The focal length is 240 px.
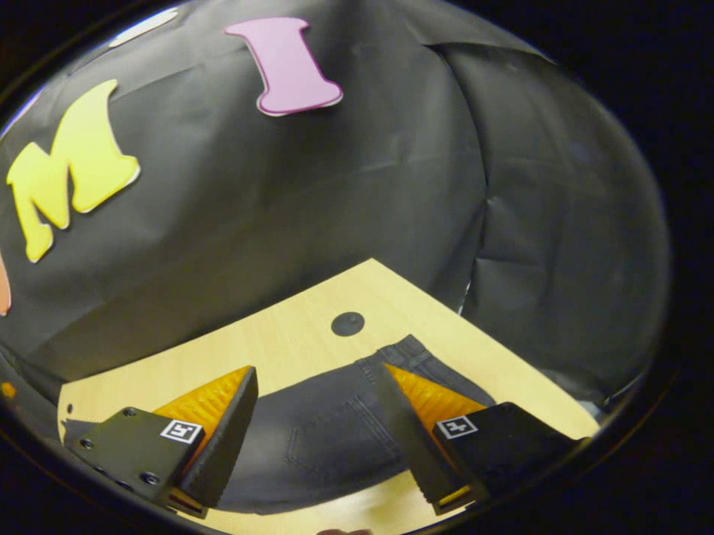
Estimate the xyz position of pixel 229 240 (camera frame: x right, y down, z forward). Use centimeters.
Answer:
(-20.4, -5.2, 34.3)

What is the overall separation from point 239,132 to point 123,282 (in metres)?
0.346

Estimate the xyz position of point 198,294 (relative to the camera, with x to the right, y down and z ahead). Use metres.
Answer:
(-0.279, 0.055, 0.354)

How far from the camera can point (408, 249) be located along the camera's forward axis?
1.870ft

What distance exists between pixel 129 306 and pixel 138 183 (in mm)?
258

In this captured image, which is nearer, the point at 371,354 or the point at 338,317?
the point at 371,354

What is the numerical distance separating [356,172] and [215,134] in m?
0.264

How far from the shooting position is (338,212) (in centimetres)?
44.4

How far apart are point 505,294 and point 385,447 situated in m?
0.747

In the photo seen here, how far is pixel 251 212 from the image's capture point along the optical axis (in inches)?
13.56

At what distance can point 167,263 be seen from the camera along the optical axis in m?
0.296

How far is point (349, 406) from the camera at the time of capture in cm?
22.4

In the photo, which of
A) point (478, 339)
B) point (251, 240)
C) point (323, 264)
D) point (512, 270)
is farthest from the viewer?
point (512, 270)

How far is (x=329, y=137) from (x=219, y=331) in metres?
0.459

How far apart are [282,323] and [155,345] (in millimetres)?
306

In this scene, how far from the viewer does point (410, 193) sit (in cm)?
50.6

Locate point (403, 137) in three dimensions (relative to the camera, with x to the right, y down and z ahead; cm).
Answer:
(11.2, -31.2, 43.3)

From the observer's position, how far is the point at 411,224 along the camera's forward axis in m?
0.545

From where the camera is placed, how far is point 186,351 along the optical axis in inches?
13.79

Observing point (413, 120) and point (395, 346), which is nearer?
point (395, 346)

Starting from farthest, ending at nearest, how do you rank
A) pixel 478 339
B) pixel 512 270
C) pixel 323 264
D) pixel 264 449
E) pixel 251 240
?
pixel 512 270 → pixel 323 264 → pixel 251 240 → pixel 478 339 → pixel 264 449

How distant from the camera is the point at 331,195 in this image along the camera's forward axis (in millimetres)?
419

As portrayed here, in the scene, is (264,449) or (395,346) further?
(395,346)
